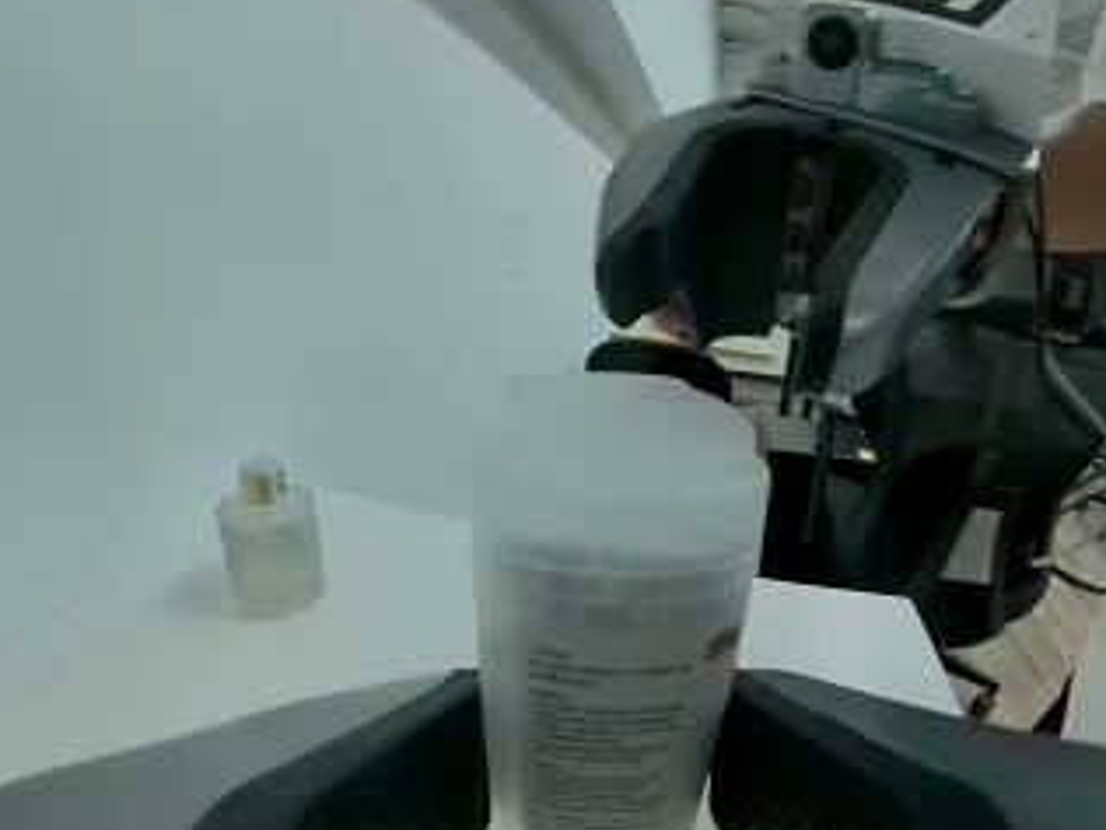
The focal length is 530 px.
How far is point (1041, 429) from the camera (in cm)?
78.3
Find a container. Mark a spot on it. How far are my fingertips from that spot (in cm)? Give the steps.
Where the fingertips would meet: at (627, 652), depth: about 11.0 cm
Container: at (614, 628), depth: about 6.7 cm
Ahead = object depth - fingertip depth = 6.7 - 11.0 = -4.3 cm
Right of the fingertips: about -0.5 cm
Down from the fingertips: about -2.4 cm
Total distance = sqrt(ahead^2 + right^2 + down^2) = sqrt((-4.3)^2 + (-0.5)^2 + (-2.4)^2) = 4.9 cm
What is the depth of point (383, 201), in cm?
59.2
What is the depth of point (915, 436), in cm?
87.9
